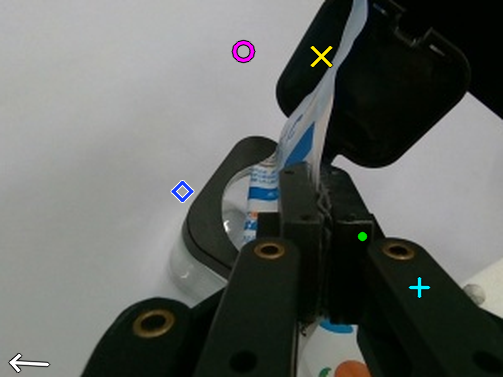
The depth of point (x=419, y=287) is 6.3 centimetres.
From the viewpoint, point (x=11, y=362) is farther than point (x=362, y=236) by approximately 10.3 centimetres.
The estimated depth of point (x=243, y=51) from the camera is 34.0 centimetres.
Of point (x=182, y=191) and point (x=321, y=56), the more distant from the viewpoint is point (x=182, y=191).
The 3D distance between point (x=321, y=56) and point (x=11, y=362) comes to 21.2 centimetres.
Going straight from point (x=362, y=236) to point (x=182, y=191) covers 18.9 centimetres.
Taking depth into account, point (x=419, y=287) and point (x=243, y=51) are 31.5 centimetres apart.
